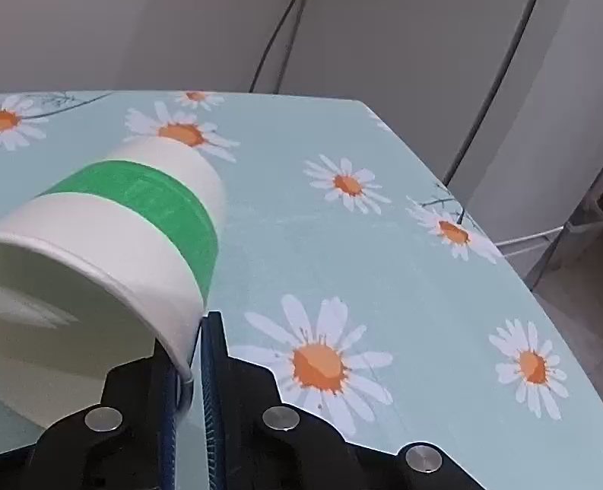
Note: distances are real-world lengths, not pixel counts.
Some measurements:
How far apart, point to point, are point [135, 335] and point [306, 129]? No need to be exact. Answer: 22 cm.
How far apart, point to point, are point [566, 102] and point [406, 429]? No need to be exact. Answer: 57 cm.
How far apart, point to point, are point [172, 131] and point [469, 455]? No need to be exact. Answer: 23 cm.
